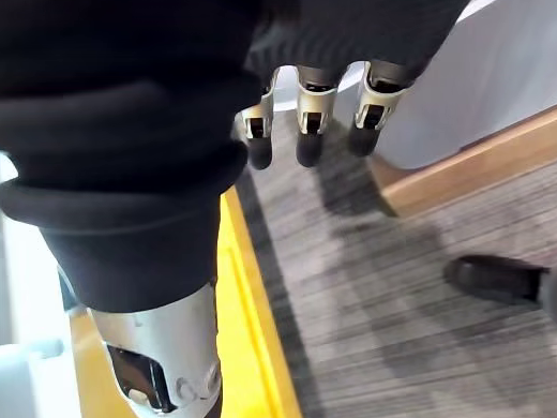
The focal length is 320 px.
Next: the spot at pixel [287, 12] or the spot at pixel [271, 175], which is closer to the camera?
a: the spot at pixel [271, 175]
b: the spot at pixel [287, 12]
b: the spot at pixel [287, 12]
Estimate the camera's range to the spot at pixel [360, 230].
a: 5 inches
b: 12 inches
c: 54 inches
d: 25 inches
d: 25 inches
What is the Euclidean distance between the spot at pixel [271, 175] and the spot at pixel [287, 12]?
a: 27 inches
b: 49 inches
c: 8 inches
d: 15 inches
a: 27 inches
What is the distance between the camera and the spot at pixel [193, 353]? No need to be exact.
3 inches
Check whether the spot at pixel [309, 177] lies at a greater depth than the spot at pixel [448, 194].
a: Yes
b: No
a: Yes
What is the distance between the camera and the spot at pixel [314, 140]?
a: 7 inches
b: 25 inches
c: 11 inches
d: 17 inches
a: 7 inches
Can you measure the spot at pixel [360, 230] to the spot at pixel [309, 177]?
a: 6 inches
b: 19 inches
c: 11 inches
a: 6 inches
